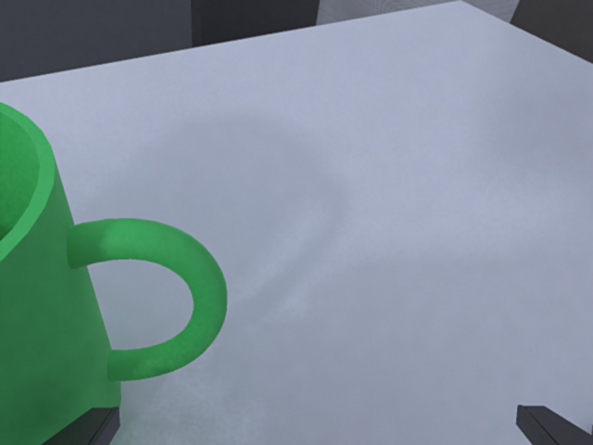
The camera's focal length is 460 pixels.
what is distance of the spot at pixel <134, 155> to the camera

around 0.263 metres

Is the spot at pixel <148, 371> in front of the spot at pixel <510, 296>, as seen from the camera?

yep

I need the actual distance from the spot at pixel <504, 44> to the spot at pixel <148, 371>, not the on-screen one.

around 0.451 metres

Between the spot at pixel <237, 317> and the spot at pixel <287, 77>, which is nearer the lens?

the spot at pixel <237, 317>

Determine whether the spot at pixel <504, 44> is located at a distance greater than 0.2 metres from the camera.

yep

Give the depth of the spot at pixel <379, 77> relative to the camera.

around 0.368 metres

